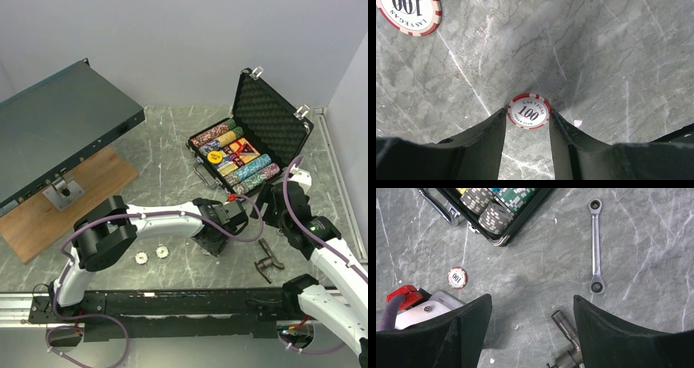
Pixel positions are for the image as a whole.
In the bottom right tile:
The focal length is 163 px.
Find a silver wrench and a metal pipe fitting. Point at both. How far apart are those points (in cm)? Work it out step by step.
Silver wrench: pixel (595, 248), depth ≈ 24.0 cm
Metal pipe fitting: pixel (567, 336), depth ≈ 24.2 cm
Gap across the image ≈ 13.7 cm
Depth gap = 24.2 - 24.0 = 0.2 cm
Straight-line distance = √(gap across the image² + depth gap²) = √(13.7² + 0.2²) = 13.7 cm
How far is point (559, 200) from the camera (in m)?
0.251
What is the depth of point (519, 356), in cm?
27.8
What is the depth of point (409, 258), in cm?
31.9
